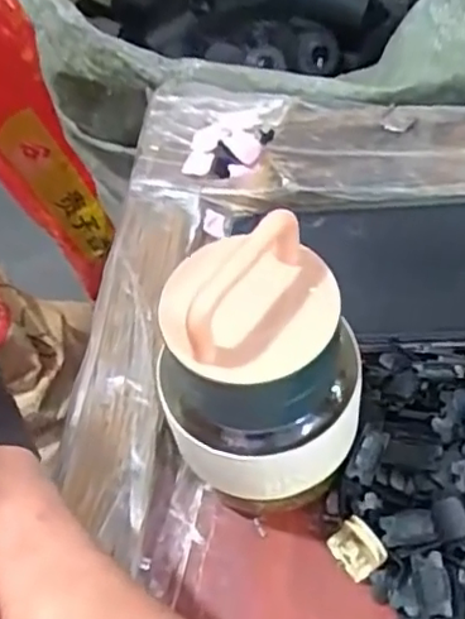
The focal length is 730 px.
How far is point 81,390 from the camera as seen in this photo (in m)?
0.338

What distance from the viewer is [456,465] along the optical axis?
283mm

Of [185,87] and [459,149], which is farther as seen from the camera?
[185,87]

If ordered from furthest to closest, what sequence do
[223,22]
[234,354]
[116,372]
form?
[223,22]
[116,372]
[234,354]

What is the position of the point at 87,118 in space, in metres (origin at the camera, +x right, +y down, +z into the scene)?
(-0.111, -0.147, 0.582)

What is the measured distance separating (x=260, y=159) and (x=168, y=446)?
165 millimetres

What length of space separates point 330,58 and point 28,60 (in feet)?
1.346

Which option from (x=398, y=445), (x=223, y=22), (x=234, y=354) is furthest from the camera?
(x=223, y=22)

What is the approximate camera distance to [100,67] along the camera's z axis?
0.488 meters

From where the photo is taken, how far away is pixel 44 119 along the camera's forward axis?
0.900 metres

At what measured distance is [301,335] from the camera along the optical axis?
0.772ft

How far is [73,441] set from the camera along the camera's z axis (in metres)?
0.325

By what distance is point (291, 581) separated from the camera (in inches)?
11.69

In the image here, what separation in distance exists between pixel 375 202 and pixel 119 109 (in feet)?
0.788

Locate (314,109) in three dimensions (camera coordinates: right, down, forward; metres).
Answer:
(0.047, -0.113, 0.422)

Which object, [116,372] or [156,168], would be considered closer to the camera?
[116,372]

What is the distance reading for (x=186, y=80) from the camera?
463 millimetres

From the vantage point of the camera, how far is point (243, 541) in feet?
1.012

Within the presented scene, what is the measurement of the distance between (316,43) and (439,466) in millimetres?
361

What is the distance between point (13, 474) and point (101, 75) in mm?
322

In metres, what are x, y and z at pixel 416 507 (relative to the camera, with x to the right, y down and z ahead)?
(0.074, 0.080, 0.287)

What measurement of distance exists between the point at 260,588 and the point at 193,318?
0.459 ft

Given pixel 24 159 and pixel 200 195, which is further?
pixel 24 159
